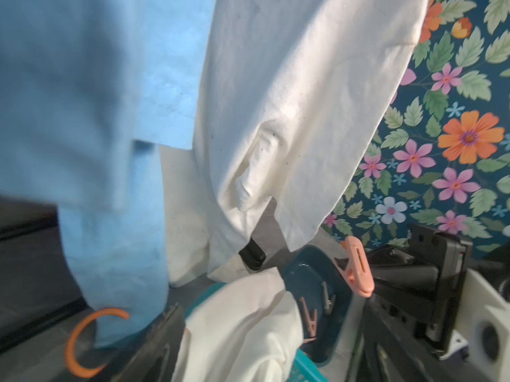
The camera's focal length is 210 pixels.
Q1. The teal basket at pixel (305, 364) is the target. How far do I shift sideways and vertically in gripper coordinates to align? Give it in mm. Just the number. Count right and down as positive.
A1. 43, 274

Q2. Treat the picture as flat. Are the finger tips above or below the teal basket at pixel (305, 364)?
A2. Above

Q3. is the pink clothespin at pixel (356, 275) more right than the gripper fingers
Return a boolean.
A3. True

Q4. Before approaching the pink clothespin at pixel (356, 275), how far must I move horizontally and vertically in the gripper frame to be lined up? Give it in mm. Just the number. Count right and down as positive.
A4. 68, 53

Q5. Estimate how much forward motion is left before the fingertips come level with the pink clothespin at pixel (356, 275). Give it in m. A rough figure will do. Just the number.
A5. 0.07

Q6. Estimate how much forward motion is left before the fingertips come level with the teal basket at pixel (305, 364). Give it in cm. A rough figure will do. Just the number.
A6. 12

